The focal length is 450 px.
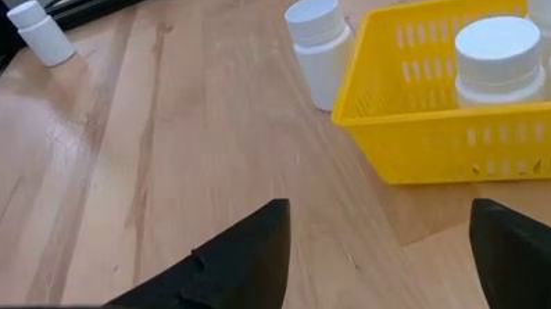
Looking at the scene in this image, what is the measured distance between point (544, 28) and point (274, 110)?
193mm

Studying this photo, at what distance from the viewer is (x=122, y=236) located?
0.982 ft

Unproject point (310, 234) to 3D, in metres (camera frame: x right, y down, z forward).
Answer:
(0.019, 0.043, 0.242)

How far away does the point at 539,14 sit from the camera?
205mm

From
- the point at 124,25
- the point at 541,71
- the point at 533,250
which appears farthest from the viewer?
the point at 124,25

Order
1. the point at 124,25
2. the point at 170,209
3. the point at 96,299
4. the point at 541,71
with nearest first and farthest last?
1. the point at 541,71
2. the point at 96,299
3. the point at 170,209
4. the point at 124,25

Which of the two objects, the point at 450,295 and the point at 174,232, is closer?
the point at 450,295

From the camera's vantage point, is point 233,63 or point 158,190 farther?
point 233,63

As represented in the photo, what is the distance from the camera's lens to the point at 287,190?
273 millimetres

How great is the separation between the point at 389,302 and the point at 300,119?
6.18 inches

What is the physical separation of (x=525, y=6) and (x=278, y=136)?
176mm

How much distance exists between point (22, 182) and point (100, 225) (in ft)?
0.408

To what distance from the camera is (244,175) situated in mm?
298

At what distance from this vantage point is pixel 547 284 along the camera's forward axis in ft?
0.225

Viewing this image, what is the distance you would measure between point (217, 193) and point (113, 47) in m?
0.347

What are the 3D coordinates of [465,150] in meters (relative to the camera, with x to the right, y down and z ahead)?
(0.089, -0.002, 0.201)

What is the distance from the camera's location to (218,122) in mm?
356

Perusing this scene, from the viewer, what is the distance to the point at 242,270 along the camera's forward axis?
2.82 inches

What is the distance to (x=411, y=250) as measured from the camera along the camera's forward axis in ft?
0.691

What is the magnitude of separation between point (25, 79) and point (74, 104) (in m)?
0.156

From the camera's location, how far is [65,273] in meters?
0.293

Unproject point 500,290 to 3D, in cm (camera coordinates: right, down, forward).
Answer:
(4.5, 2.7, 8.5)
